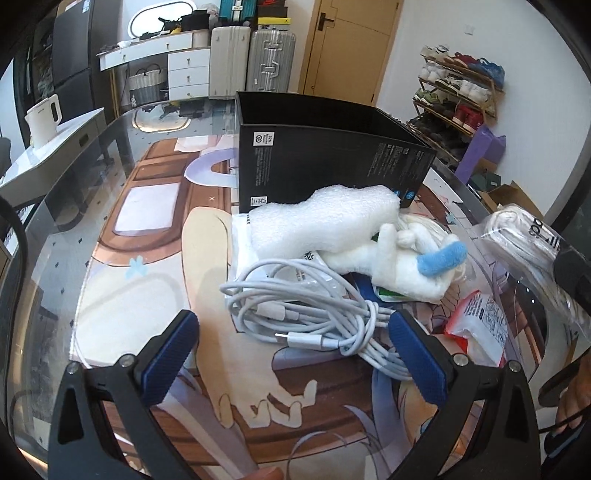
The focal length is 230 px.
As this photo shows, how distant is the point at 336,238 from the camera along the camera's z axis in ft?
0.415

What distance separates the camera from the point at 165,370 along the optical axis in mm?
67

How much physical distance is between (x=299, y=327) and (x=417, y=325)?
5.8 cm

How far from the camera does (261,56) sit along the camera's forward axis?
1268 mm

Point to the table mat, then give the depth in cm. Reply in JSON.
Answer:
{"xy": [122, 303], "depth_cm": 11.0}

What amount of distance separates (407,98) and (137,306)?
2494mm

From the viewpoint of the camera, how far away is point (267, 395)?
0.096 metres

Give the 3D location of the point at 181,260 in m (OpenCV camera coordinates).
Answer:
(-0.076, 0.010, 0.140)

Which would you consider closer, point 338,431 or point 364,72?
point 338,431

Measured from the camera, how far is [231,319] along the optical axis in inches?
4.73

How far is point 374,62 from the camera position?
5.742ft

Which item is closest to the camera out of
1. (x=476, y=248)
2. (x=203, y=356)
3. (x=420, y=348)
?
(x=420, y=348)

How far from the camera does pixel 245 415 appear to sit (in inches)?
3.40

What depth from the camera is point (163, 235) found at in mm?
150

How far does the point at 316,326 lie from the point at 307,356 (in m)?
0.020

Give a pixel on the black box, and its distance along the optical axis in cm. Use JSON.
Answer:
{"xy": [325, 163], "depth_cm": 15.6}

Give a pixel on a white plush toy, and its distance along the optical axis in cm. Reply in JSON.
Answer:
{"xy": [403, 259], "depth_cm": 11.3}

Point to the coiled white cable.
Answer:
(296, 314)

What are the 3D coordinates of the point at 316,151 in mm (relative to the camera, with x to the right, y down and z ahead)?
(15, -65, 147)

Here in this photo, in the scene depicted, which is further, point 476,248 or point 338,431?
point 476,248

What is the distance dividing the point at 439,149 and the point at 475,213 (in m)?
1.466
